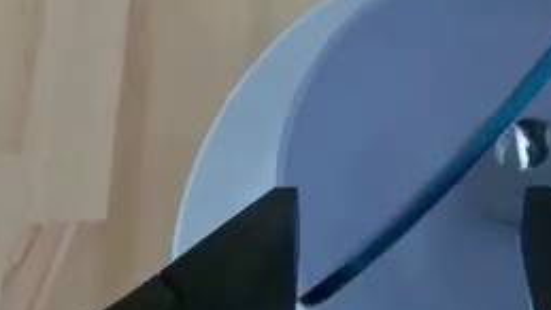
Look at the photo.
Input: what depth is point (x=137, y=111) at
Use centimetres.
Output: Roughly 32.6cm from the viewpoint.
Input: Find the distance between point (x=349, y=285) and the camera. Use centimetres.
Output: 21.3cm.
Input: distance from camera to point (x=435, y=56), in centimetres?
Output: About 23.6cm from the camera.
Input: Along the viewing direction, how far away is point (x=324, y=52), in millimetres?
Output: Estimated at 220mm.
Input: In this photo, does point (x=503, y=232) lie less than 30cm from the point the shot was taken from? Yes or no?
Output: yes
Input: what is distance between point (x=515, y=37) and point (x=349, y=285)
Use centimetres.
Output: It's about 10.4cm.
